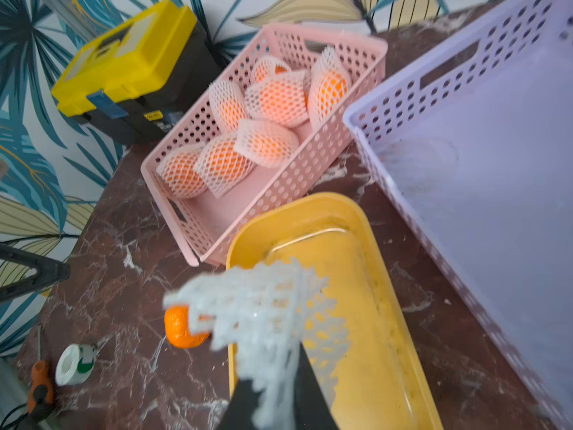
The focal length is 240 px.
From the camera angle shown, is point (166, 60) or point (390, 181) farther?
point (166, 60)

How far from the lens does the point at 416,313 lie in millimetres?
250

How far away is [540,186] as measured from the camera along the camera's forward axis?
0.822 feet

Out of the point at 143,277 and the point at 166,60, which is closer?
the point at 166,60

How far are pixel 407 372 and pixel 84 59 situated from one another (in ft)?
2.479

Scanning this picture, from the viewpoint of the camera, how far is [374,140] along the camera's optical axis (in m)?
0.320

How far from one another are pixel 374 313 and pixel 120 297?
43.1cm

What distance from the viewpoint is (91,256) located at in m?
0.513

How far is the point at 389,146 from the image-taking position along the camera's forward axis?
33.2 centimetres

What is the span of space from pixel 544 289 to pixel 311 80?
1.116 ft

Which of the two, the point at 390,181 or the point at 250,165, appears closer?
the point at 390,181

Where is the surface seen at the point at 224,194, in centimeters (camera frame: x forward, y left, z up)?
(40.6, 10.7, 3.3)

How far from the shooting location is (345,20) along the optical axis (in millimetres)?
456

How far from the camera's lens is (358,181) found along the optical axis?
1.091 ft

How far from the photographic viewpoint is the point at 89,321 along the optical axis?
0.435 m

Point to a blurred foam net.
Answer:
(261,301)

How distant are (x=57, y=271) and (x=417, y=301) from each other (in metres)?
0.331

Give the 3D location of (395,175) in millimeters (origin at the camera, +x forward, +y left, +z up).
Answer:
(313, -137, 47)
